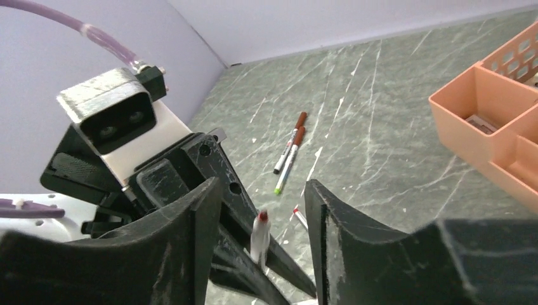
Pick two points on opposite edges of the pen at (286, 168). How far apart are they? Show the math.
Real size: about 14.4 cm
Opposite edges: (276, 194), (303, 126)
Size in the image = sqrt((303 - 276)^2 + (194 - 126)^2) = 73 px
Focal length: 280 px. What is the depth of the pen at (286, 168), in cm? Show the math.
Distance from the camera = focal length * real size / size in the image = 280 * 14.4 / 73 = 55.2 cm
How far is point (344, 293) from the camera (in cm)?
6.8
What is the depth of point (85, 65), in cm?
66.1
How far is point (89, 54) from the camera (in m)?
0.669
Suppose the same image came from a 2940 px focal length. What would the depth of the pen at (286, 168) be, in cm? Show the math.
Distance from the camera = focal length * real size / size in the image = 2940 * 14.4 / 73 = 579.9 cm
